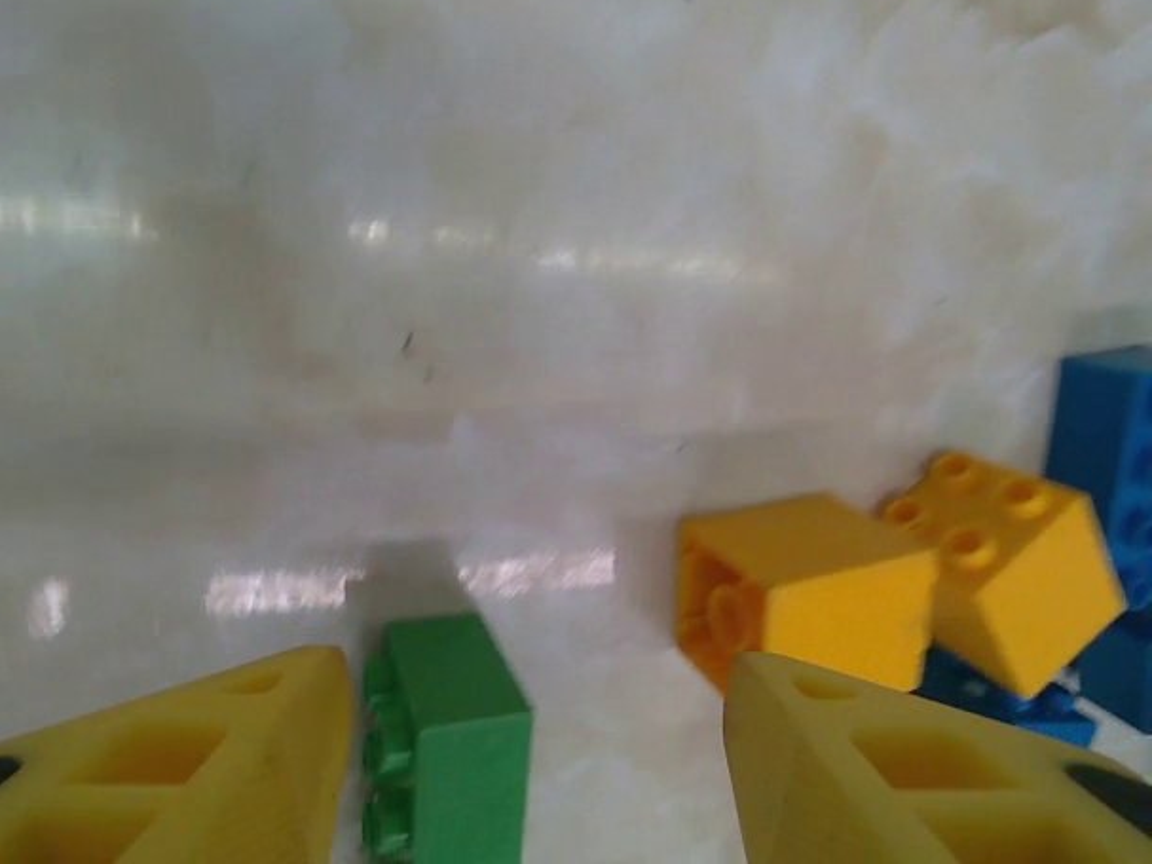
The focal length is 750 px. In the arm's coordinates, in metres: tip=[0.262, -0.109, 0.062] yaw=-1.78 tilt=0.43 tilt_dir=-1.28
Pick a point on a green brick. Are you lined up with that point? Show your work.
Green brick: pixel (450, 713)
Where the gripper would land: (436, 534)
Gap right in the image ≈ -0.006 m
Gap up in the image ≈ -0.018 m
Image right, in the arm's axes = (cos(yaw), sin(yaw)) = (cos(-1.78), sin(-1.78)) = (-0.208, -0.978)
Image up, in the arm's axes = (-sin(yaw), cos(yaw)) = (0.978, -0.208)
Move = gap right × image right + gap up × image up = -0.006 × (-0.208, -0.978) + (-0.018) × (0.978, -0.208) = (-0.016, 0.010) m
Target = tip + move = (0.262, -0.109) + (-0.016, 0.010) = (0.246, -0.099) m
Distance to move = √((-0.016)² + 0.010²) = 0.019 m
Lined up (within 0.02 m)? 0.019 < 0.02, so yes
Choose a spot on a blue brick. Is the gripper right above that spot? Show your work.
Blue brick: pixel (1099, 454)
Where the gripper would land: (436, 534)
Gap right in the image ≈ 0.160 m
Gap up in the image ≈ 0.002 m
Image right, in the arm's axes = (cos(yaw), sin(yaw)) = (cos(-1.78), sin(-1.78)) = (-0.208, -0.978)
Image up, in the arm's axes = (-sin(yaw), cos(yaw)) = (0.978, -0.208)
Move = gap right × image right + gap up × image up = 0.160 × (-0.208, -0.978) + 0.002 × (0.978, -0.208) = (-0.031, -0.157) m
Target = tip + move = (0.262, -0.109) + (-0.031, -0.157) = (0.231, -0.266) m
Distance to move = √((-0.031)² + (-0.157)²) = 0.160 m
Lined up (within 0.02 m)? 0.160 ≥ 0.02, so no
